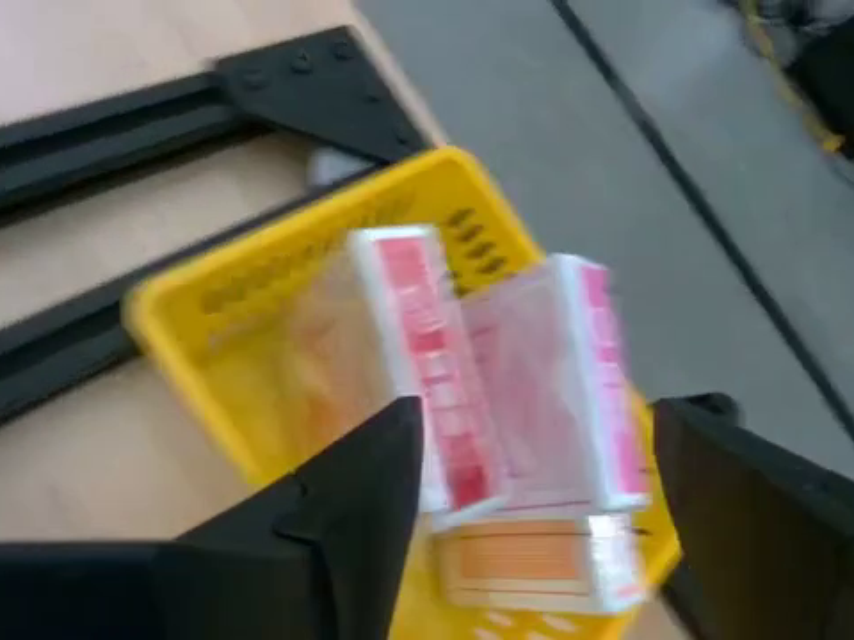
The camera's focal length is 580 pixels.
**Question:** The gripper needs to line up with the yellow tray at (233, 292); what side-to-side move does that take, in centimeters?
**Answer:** 8.6 cm to the left, approximately.

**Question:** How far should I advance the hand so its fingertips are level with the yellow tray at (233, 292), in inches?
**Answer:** 2.5 in forward.

